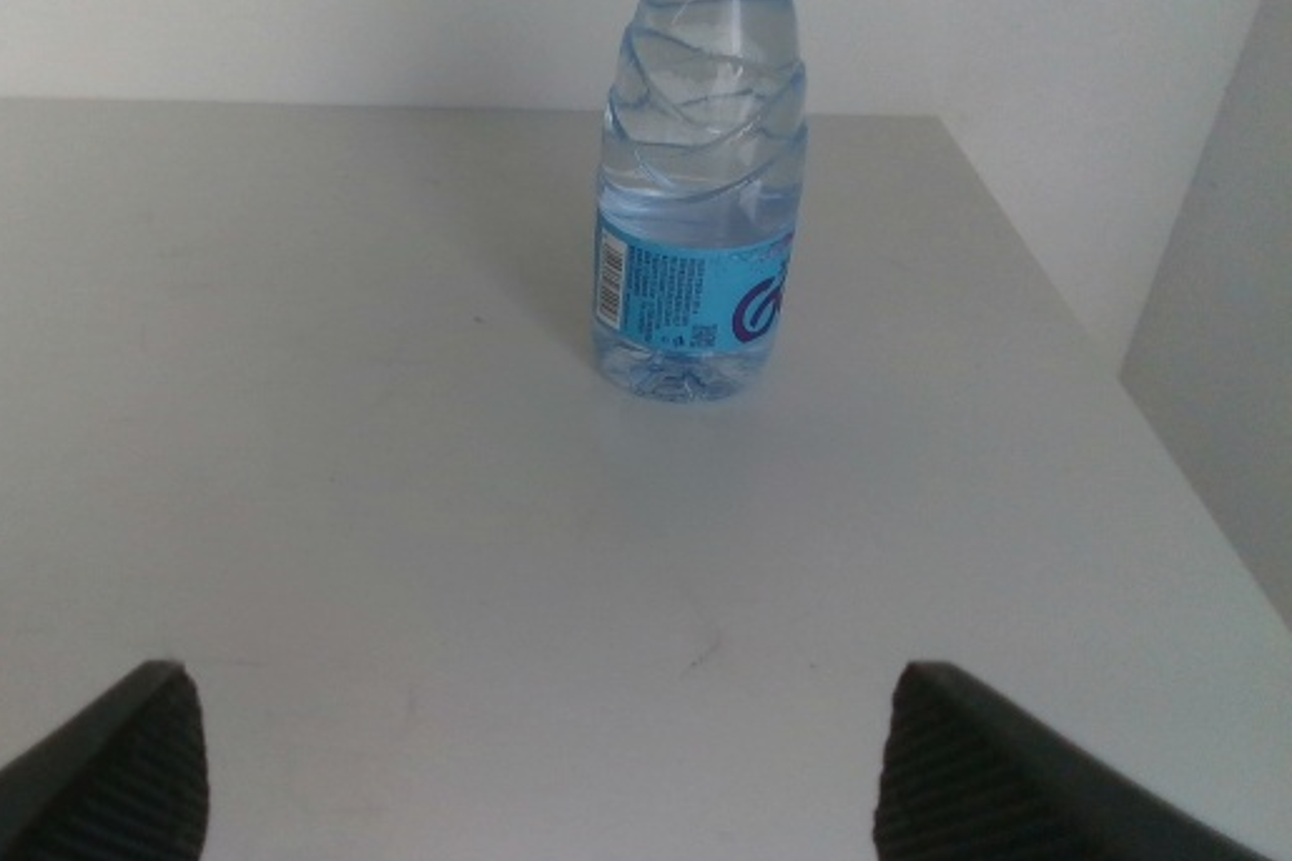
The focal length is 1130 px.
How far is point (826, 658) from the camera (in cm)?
30.5
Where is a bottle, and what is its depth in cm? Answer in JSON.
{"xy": [703, 129], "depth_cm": 33.4}
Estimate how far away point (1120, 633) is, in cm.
30.9
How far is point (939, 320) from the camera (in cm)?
44.4
